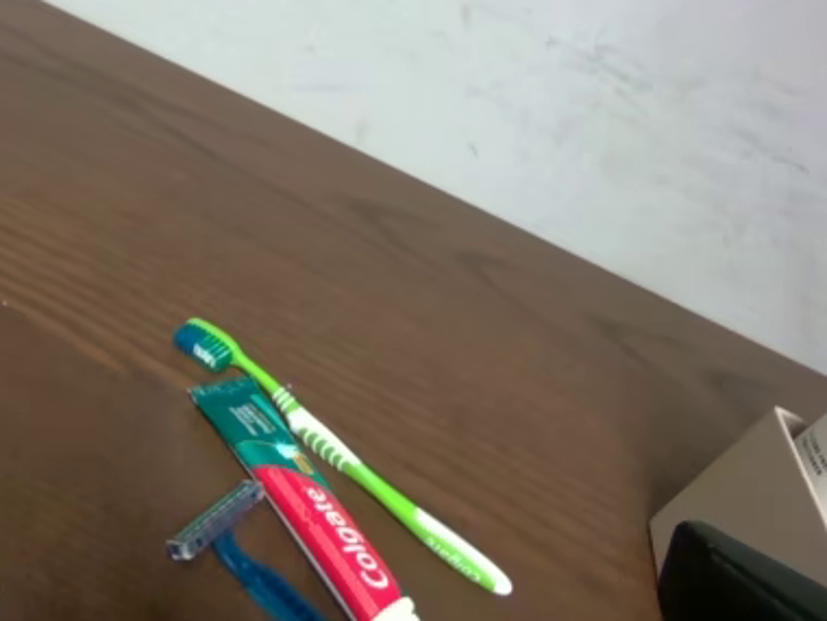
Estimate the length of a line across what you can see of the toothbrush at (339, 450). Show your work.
Actual size ~ 18.4 cm
Opposite edges: (182, 325), (511, 587)
Size in the image = sqrt((511 - 182)**2 + (587 - 325)**2) = 421 px
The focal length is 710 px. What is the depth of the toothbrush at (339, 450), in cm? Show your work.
Distance = focal length * actual size / size in the image = 710 * 18.4 / 421 = 31.0 cm
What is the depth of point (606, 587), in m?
0.322
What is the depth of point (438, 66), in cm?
54.6
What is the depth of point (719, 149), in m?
0.531
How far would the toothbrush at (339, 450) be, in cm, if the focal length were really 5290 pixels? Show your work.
Distance = focal length * actual size / size in the image = 5290 * 18.4 / 421 = 231.2 cm
